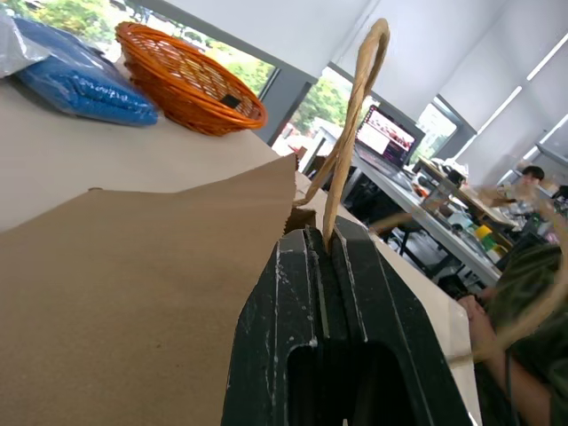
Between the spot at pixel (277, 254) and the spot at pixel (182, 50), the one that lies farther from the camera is the spot at pixel (182, 50).
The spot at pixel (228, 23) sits 82 centimeters from the camera.
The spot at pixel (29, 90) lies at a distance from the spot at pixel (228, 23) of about 56 centimeters.
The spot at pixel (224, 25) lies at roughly 81 centimeters from the camera.
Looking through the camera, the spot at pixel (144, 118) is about 43 centimeters away.
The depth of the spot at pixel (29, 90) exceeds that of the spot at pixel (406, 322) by 33 centimeters.
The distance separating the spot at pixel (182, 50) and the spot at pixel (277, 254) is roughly 62 centimeters.
